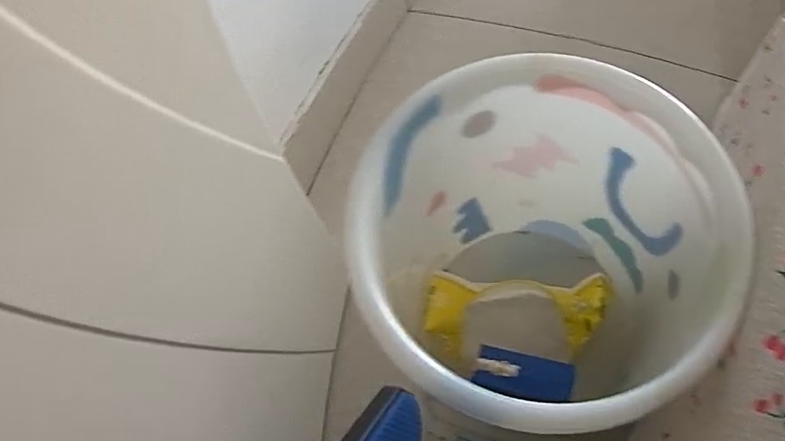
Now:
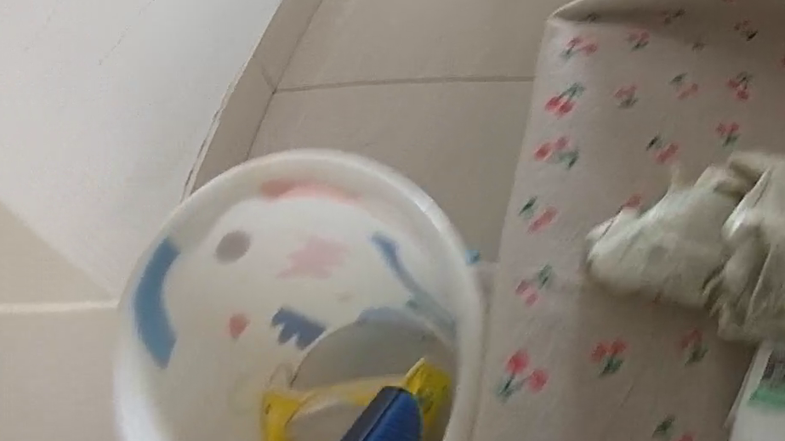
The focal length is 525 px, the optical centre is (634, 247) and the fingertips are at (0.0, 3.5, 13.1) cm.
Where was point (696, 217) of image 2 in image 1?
out of view
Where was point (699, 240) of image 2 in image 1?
out of view
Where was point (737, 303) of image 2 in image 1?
out of view
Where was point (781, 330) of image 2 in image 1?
out of view
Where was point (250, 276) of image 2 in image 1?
[472, 158]
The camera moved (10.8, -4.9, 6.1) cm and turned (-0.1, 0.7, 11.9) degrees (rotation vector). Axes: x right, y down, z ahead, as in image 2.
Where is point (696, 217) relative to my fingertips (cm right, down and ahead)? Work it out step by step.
In image 1: out of view, so can't triangulate
Depth by eye ≈ 17.1 cm
Right of the camera = (x - centre x) × depth / focal length = (696 - 634) × 17.1 / 525 = 2.0 cm
Down from the camera = (y - centre y) × depth / focal length = (217 - 247) × 17.1 / 525 = -1.0 cm
From the fingertips = (right, down, depth) - fingertips = (2.0, -1.0, 17.1) - (0.0, 3.5, 13.1) = (2.0, -4.5, 4.0) cm
Would closing now pinch that exact spot? no
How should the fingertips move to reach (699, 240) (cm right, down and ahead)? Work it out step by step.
In image 1: out of view, so can't triangulate
Depth by eye ≈ 16.9 cm
Right of the camera = (x - centre x) × depth / focal length = (699 - 634) × 16.9 / 525 = 2.1 cm
Down from the camera = (y - centre y) × depth / focal length = (240 - 247) × 16.9 / 525 = -0.2 cm
From the fingertips = (right, down, depth) - fingertips = (2.1, -0.2, 16.9) - (0.0, 3.5, 13.1) = (2.1, -3.7, 3.8) cm
Would closing now pinch that exact spot? no
